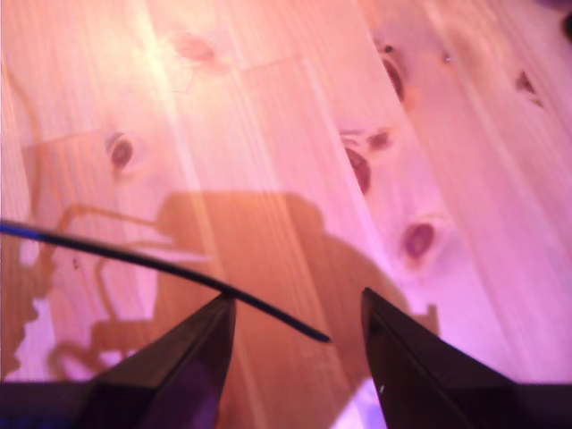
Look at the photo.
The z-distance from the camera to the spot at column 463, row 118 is 11 inches.
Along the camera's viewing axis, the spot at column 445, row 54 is 11 inches out.
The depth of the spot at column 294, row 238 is 9 inches.
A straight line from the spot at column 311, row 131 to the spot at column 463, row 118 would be 4 inches long.
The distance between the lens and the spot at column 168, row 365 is 3 inches.
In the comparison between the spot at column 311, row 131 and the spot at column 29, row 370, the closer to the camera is the spot at column 29, row 370.
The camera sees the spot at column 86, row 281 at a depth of 9 inches.
